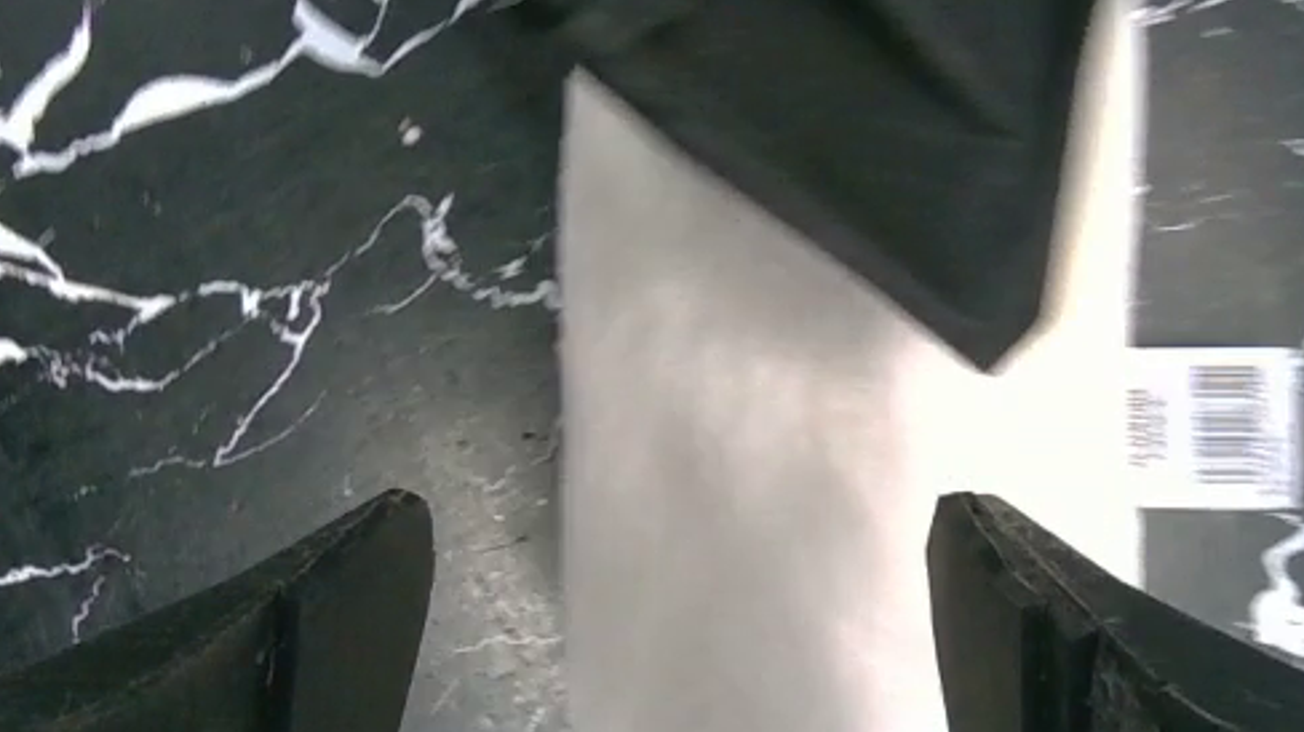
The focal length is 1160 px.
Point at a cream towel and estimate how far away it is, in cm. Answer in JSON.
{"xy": [776, 428], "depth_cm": 19.3}
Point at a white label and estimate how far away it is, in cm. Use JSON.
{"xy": [1209, 394], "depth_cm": 22.6}
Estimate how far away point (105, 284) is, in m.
0.224
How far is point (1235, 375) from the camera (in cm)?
22.6
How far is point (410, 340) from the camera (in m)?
0.225
